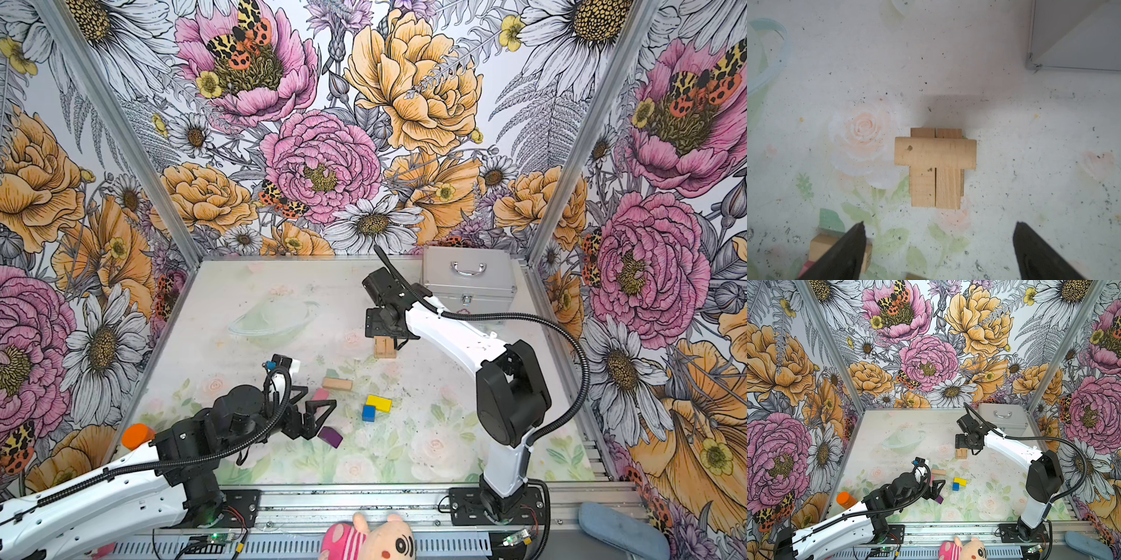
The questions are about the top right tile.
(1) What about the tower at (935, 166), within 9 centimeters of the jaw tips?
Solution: Yes
